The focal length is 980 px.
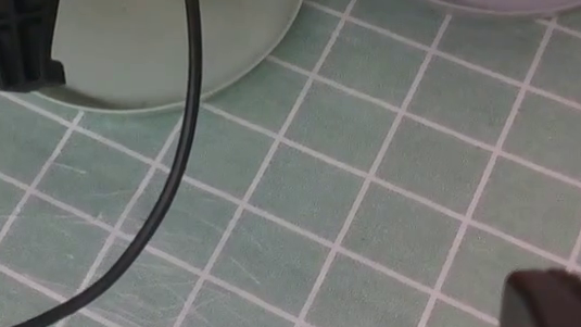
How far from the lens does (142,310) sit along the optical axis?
0.45 meters

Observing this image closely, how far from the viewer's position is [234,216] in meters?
0.47

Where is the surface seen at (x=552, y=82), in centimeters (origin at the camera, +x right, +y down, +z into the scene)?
(12.9, -4.1, 50.4)

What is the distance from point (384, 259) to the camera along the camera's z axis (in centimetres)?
46.2

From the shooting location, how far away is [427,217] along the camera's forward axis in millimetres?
472

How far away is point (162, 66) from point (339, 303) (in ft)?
0.49

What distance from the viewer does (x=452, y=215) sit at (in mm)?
473

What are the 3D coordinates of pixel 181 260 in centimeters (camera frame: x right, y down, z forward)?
(-5.1, 4.5, 45.9)

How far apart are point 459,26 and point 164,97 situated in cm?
15.7

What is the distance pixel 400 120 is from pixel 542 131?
0.07 metres

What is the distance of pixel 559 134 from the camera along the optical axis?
1.615ft

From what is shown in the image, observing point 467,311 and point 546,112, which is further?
point 546,112

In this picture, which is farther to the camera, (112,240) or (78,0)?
(78,0)

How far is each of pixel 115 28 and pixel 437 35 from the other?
0.17 m

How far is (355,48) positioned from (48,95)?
0.16 m

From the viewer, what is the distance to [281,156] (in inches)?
19.03

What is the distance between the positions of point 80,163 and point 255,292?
10.8 centimetres

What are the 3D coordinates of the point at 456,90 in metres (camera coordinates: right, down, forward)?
(0.082, -0.037, 0.501)

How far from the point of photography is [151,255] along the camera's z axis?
45.9cm

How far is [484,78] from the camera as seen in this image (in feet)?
1.66

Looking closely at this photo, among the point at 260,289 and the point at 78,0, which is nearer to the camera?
the point at 260,289
